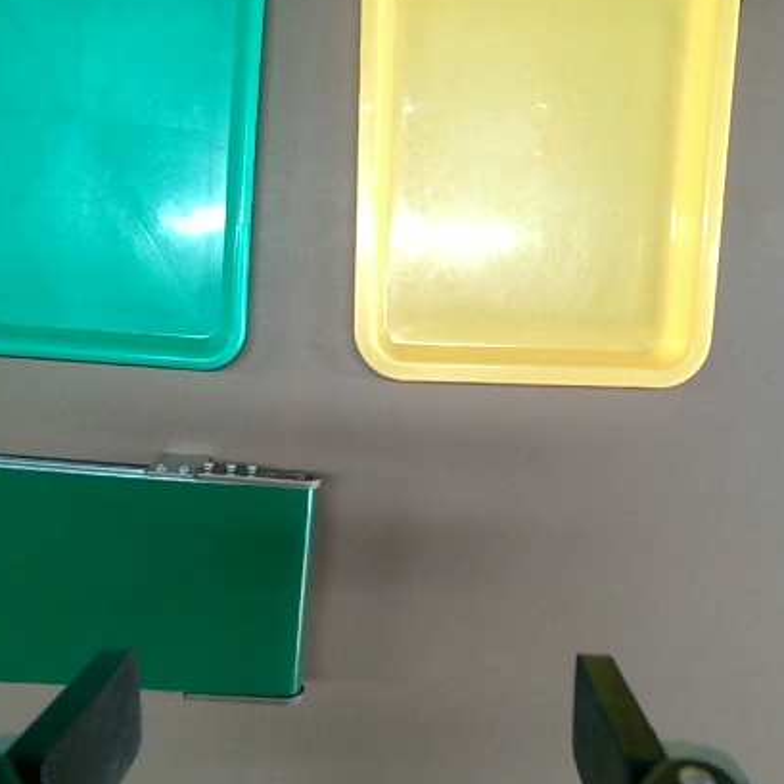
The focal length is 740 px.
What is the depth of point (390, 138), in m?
0.535
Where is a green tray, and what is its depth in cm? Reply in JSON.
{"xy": [66, 85], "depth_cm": 51.6}
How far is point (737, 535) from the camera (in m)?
0.602
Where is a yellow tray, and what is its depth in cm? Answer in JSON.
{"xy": [547, 79], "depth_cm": 54.2}
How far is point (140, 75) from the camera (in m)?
0.519
